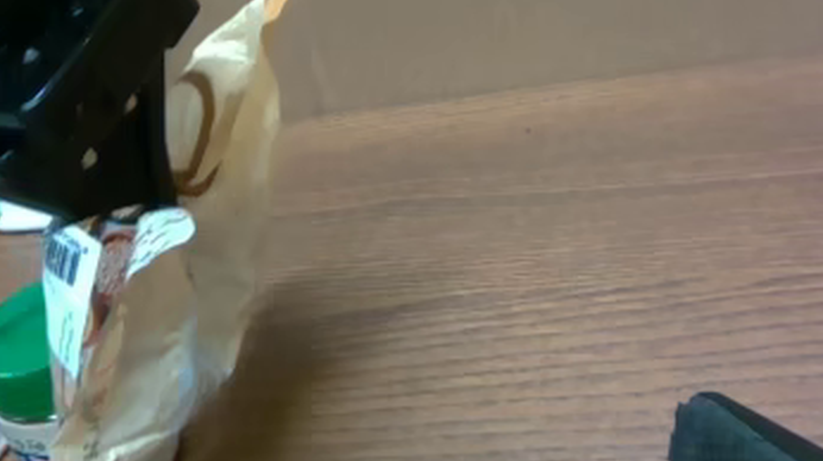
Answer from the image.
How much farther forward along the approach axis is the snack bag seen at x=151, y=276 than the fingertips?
About 0.118 m along the axis.
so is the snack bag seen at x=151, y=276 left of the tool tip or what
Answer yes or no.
Yes.
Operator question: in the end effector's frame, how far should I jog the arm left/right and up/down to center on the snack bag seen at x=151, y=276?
Move 0.046 m left and 0.058 m down.
